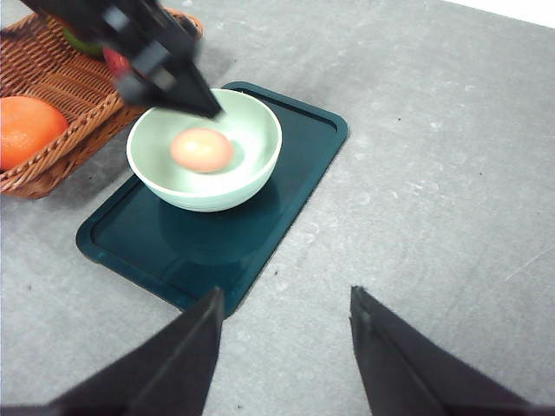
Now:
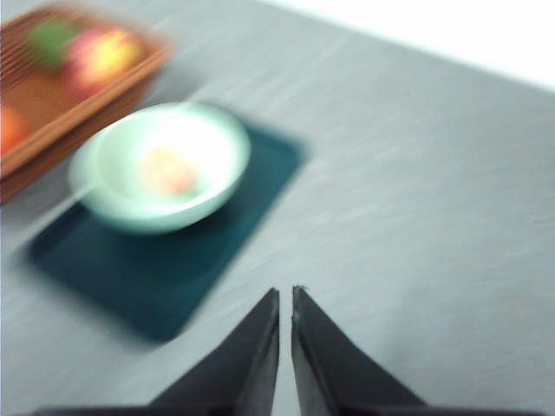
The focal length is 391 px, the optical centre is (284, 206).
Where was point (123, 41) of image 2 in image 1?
hidden
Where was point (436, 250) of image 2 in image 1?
[487, 229]
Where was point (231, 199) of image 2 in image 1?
[274, 179]
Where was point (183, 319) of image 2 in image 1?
[233, 299]
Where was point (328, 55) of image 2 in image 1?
[367, 20]
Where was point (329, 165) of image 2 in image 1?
[372, 140]
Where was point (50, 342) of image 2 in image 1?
[109, 321]
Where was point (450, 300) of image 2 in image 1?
[502, 281]
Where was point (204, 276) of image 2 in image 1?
[251, 257]
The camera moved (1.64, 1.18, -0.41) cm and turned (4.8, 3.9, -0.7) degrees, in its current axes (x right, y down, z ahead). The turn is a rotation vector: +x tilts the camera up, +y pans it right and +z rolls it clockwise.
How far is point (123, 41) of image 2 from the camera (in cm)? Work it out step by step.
Same point in image 1: hidden, so can't triangulate
Estimated depth ≈ 47.6 cm
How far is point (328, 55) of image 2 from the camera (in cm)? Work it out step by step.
Same point in image 1: (367, 20)
Lens distortion: small
Without the rotation = (367, 20) rotated by (-4.8, -3.9, 0.7) degrees = (339, 61)
Parallax in x = 339 - 328 = 11 px
Pixels from centre = 339 - 284 = 55 px
Depth = (focal length · move right - pixels from centre · move ahead) / parallax = (391 · 1.64 - 55 · (-0.41)) / 11 = (641.24 - (-22.55)) / 11 = 663.79 / 11 = 60.3 cm
